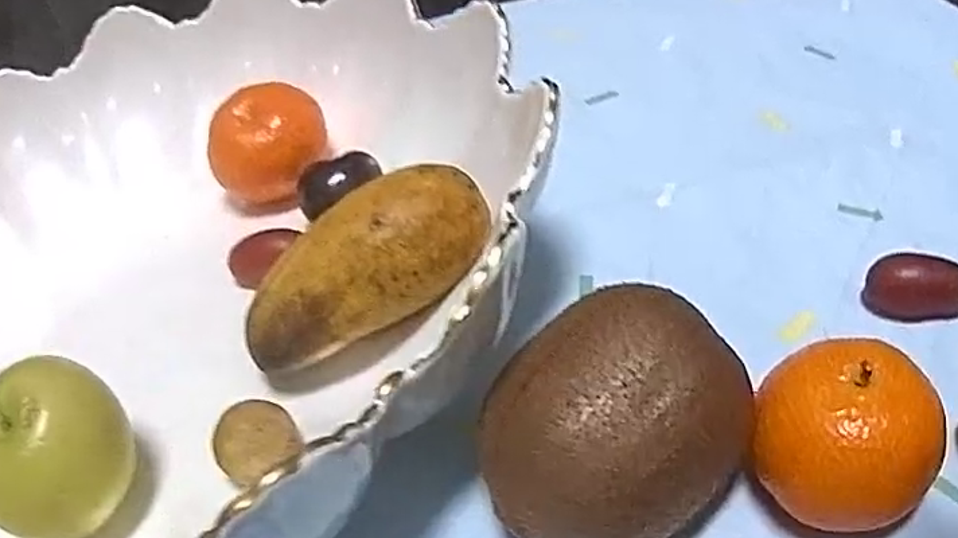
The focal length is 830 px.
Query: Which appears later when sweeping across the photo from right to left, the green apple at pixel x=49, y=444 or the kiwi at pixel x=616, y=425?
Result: the green apple
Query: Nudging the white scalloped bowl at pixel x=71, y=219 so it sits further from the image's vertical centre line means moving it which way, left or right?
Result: left
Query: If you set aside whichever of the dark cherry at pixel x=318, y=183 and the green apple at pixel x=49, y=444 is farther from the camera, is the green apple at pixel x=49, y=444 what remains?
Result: yes
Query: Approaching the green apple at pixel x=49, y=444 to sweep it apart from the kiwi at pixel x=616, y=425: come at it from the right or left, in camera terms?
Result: right
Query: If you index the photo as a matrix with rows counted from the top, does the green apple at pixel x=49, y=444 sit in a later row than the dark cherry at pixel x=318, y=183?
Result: yes
